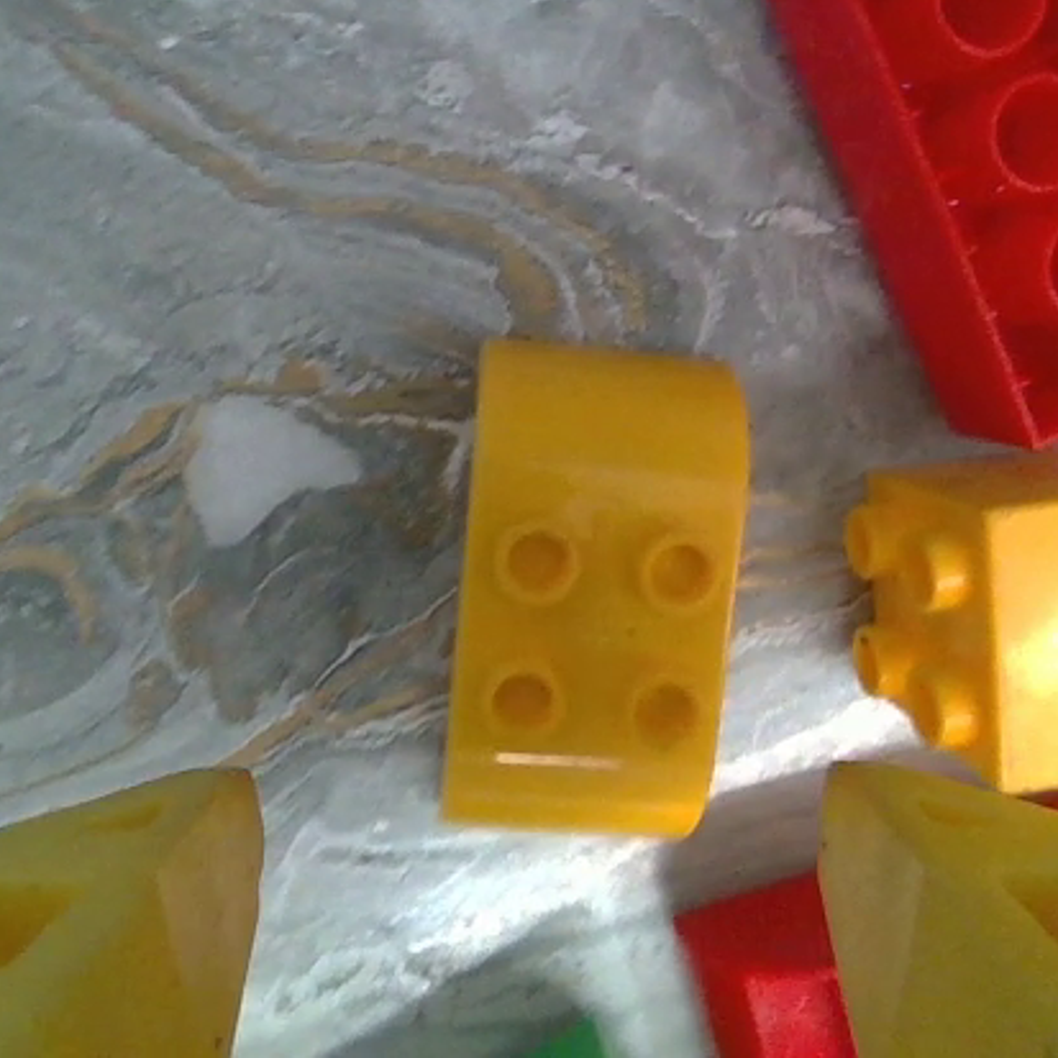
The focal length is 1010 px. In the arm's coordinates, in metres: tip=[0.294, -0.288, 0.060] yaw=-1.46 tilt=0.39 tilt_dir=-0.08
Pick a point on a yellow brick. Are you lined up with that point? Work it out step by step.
Yellow brick: at (595, 587)
Where the gripper would land: (521, 740)
Gap right in the image ≈ 0.008 m
Gap up in the image ≈ 0.018 m
Image right, in the arm's axes = (cos(yaw), sin(yaw)) = (cos(-1.46), sin(-1.46)) = (0.111, -0.994)
Image up, in the arm's axes = (-sin(yaw), cos(yaw)) = (0.994, 0.111)
Move = gap right × image right + gap up × image up = 0.008 × (0.111, -0.994) + 0.018 × (0.994, 0.111) = (0.019, -0.006) m
Goal = tip + move = (0.294, -0.288) + (0.019, -0.006) = (0.313, -0.294) m
Distance to move = √(0.019² + (-0.006)²) = 0.01992 m
Lined up (within 0.02 m)? 0.01992 < 0.02, so yes
